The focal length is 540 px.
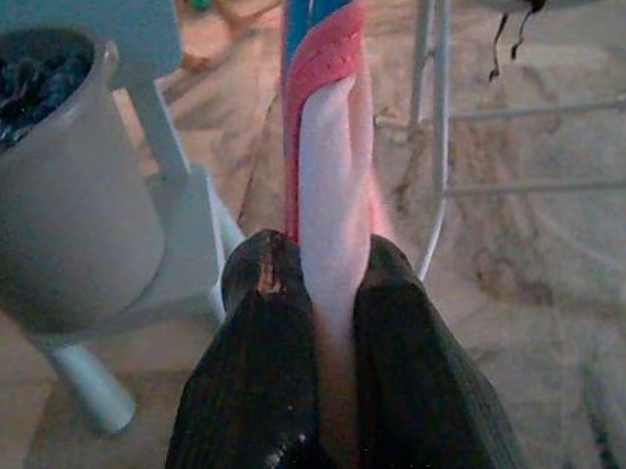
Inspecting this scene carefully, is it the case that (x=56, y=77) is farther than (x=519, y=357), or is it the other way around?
(x=519, y=357)

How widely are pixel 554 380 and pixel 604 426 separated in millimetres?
86

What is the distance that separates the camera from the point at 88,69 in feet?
1.962

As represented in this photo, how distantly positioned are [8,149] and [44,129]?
0.123ft

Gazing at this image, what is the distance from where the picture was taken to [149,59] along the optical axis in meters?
0.742

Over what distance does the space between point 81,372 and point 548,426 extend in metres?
0.693

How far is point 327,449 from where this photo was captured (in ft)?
0.217

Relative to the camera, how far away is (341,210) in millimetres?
76

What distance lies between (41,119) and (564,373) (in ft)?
2.644

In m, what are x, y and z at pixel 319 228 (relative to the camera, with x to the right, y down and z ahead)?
(0.001, -0.001, 0.076)

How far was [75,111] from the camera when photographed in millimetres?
504

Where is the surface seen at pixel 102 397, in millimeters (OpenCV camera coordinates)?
(-334, 257, 819)

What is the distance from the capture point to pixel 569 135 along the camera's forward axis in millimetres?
1184

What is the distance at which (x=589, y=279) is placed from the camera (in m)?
0.943

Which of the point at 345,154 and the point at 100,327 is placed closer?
the point at 345,154

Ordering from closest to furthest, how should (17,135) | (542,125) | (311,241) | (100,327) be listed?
(311,241)
(17,135)
(100,327)
(542,125)

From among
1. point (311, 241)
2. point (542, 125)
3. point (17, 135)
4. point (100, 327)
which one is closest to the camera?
point (311, 241)

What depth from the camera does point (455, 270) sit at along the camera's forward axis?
0.992 meters

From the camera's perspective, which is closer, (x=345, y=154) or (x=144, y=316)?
(x=345, y=154)

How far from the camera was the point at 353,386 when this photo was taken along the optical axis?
0.226 feet

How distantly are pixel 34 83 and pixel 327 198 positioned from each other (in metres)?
0.594

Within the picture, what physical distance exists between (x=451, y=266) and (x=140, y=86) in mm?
625

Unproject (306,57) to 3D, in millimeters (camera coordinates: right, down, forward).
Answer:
(-1, -26, 79)
